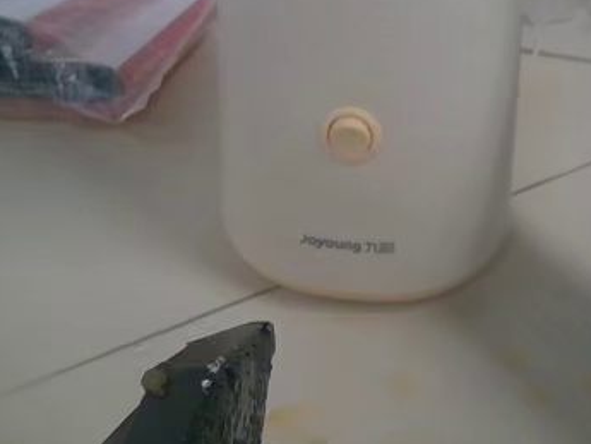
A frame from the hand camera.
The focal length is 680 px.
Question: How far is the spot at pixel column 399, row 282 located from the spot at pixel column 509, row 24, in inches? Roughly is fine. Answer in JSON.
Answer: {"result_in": 4}

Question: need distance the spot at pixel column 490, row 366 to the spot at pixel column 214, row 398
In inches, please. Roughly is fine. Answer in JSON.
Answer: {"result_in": 8}

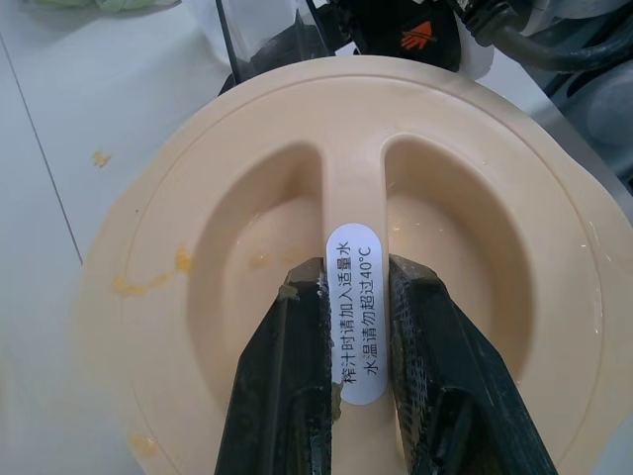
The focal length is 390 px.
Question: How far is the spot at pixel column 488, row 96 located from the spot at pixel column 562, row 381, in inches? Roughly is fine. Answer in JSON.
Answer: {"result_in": 3}

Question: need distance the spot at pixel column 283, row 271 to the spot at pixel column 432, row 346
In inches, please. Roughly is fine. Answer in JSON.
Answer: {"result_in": 2}

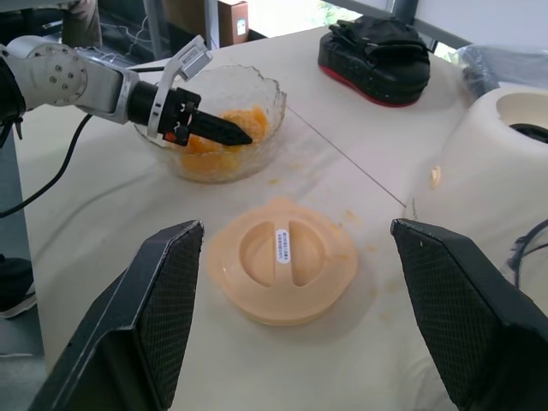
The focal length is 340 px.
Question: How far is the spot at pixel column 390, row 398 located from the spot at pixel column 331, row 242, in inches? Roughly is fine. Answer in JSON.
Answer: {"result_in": 5}

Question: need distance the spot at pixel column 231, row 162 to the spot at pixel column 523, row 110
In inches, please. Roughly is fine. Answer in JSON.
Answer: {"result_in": 11}

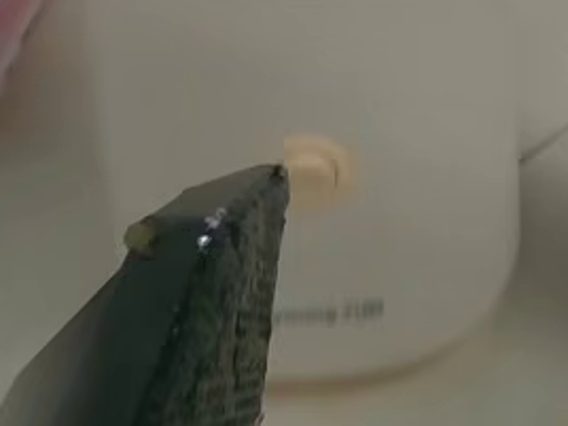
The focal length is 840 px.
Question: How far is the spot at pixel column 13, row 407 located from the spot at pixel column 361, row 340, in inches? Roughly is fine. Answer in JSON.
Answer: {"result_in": 8}

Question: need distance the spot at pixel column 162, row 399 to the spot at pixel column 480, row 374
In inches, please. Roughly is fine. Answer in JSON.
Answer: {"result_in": 9}

